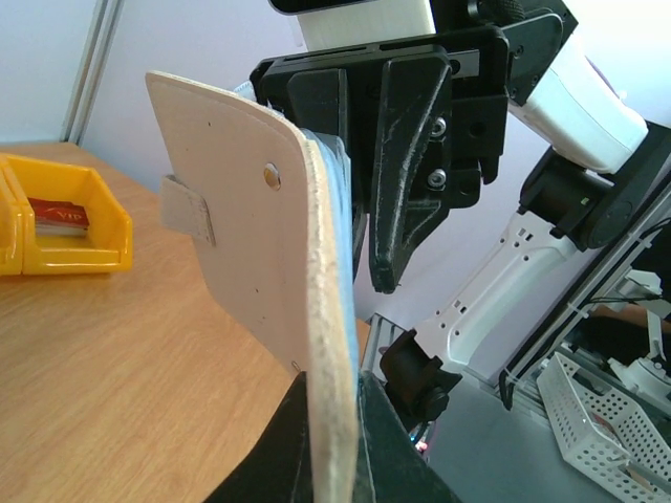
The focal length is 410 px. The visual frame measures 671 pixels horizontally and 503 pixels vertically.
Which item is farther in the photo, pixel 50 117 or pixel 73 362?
pixel 50 117

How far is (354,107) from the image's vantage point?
157 millimetres

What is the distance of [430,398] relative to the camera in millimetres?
464

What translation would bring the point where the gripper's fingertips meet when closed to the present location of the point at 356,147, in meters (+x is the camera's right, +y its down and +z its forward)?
(0.009, -0.074, 0.069)

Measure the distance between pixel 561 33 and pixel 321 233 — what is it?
9.20 inches

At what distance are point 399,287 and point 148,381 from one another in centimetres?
50.8

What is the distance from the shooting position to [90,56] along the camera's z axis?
0.774m

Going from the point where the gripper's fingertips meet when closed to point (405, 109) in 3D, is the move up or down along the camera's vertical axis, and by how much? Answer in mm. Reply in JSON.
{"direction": "up", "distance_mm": 78}

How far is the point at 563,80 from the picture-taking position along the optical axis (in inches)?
11.17

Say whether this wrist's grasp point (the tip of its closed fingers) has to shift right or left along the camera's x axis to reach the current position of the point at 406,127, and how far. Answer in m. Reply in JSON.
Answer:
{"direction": "right", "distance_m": 0.022}

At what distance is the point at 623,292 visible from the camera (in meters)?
0.710

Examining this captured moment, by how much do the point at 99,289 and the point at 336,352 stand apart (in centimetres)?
52.9

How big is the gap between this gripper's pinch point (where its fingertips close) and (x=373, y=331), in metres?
0.696

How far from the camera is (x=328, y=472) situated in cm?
6.4

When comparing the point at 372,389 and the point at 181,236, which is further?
the point at 181,236

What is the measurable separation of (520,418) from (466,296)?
1.478 ft

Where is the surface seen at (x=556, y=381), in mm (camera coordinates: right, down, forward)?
(468, 279, 850)

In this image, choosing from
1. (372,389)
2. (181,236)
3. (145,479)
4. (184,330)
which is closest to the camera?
(372,389)

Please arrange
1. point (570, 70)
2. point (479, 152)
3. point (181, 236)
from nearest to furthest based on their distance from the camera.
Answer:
point (479, 152) → point (570, 70) → point (181, 236)

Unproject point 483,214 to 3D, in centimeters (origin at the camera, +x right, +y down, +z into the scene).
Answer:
(27.4, -6.2, 74.0)

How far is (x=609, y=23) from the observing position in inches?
24.31

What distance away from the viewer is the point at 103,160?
820 mm

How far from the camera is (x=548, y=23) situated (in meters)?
0.227

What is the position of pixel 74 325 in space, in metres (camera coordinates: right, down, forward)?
(-0.286, 0.085, 0.452)

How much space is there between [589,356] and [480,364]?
68.5 centimetres

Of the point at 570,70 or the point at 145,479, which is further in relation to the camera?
the point at 145,479

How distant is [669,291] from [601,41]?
421 mm
